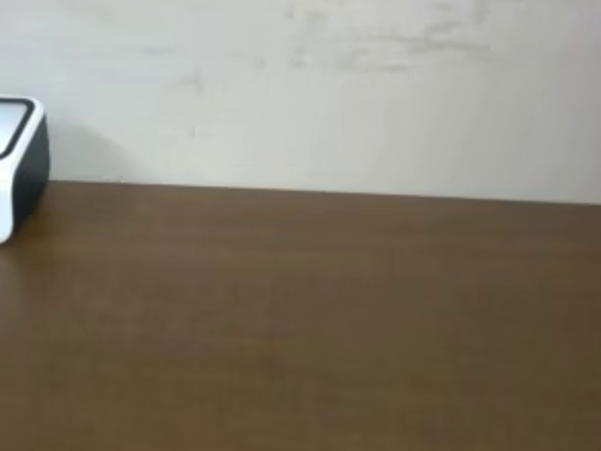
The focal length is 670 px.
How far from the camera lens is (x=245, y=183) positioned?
0.639 meters

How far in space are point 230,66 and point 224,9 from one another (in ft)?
0.159

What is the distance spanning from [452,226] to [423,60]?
140mm

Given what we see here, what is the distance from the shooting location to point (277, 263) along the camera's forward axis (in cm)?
50.9

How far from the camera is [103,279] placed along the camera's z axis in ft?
1.540

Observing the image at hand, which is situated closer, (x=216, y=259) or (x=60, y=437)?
(x=60, y=437)

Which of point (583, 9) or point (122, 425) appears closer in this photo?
point (122, 425)

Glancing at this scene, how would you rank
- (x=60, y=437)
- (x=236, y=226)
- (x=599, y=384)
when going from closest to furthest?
(x=60, y=437)
(x=599, y=384)
(x=236, y=226)

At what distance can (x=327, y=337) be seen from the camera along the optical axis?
42.9 centimetres

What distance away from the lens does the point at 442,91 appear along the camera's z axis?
0.604 m

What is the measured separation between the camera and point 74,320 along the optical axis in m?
0.418

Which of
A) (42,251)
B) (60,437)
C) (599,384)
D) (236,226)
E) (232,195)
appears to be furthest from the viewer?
(232,195)

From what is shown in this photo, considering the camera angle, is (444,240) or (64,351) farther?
(444,240)

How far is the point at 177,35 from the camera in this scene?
1.898ft

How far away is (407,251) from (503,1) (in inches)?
8.31

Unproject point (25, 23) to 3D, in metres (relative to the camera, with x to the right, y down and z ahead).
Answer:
(-0.245, -0.183, 0.569)

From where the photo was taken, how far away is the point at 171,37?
1.899 feet

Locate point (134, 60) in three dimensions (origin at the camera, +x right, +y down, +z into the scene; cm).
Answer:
(-14.9, -14.9, 58.6)

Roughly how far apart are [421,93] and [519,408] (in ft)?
0.996

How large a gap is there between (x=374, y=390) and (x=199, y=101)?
1.071ft

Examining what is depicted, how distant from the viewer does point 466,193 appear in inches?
25.41

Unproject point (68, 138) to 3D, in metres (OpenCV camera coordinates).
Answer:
(-0.222, -0.085, 0.615)

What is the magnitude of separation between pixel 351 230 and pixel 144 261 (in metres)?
0.175
